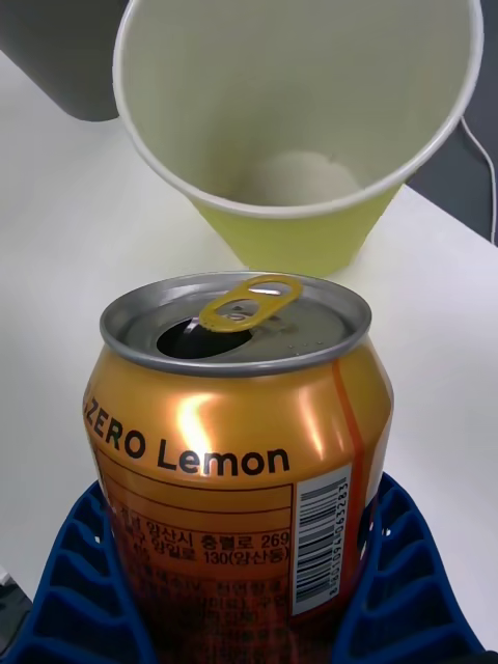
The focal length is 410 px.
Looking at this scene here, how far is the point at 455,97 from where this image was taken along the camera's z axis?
0.697 feet

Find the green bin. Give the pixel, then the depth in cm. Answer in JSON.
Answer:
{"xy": [302, 157], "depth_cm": 45.4}

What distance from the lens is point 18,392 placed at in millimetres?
466

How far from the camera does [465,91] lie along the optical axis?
20.7cm

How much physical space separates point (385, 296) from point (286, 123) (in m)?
0.205

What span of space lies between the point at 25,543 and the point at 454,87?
540mm

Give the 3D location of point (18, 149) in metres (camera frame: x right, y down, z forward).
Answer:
(-0.300, -0.246, 0.534)

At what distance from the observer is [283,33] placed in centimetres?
31.4

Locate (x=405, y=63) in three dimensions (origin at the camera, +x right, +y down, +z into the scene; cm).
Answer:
(11.4, -19.4, 28.7)

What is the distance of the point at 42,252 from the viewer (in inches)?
19.70

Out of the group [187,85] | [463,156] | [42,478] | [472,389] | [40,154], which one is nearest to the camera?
[187,85]

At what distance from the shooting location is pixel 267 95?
37.3 cm

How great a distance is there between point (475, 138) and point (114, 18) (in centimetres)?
102.0

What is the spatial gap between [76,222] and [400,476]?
0.469 m

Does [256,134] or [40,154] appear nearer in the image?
[256,134]

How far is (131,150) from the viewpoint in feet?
1.666

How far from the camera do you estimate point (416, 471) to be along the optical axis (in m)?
0.398

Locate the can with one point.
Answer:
[238, 436]

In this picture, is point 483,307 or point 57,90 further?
point 57,90
